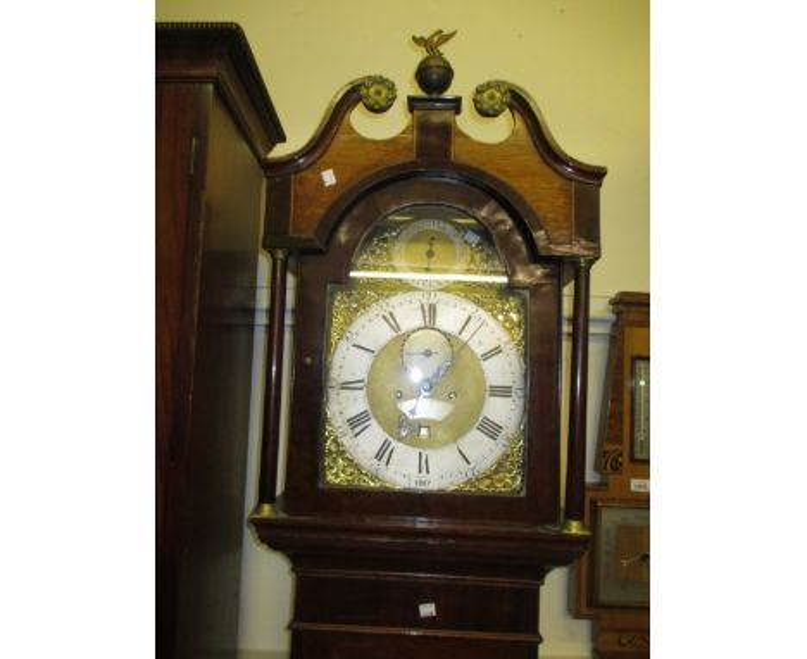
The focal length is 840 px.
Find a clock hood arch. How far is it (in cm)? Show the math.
Position in the image: (426, 156)
Edges: (264, 166), (602, 176)
Size in pixels = √((602 − 264)² + (176 − 166)²) = 338 px
Real size ≈ 51.4 cm
Distance = focal length × real size / size in pixels = 840 × 51.4 / 338 = 127.7 cm
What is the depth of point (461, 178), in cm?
129.1
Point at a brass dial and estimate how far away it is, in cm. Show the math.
Position in the image: (426, 390)
Edges: (419, 292), (431, 489)
Size in pixels = √((431 − 419)² + (489 − 292)²) = 197 px
Real size ≈ 30.4 cm
Distance = focal length × real size / size in pixels = 840 × 30.4 / 197 = 129.6 cm
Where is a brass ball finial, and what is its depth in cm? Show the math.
Position in the image: (433, 64)
Edges: (433, 31), (435, 95)
Size in pixels = √((435 − 433)² + (95 − 31)²) = 64 px
Real size ≈ 9.8 cm
Distance = focal length × real size / size in pixels = 840 × 9.8 / 64 = 128.6 cm
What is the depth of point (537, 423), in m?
1.28
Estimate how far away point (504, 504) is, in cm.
127.1
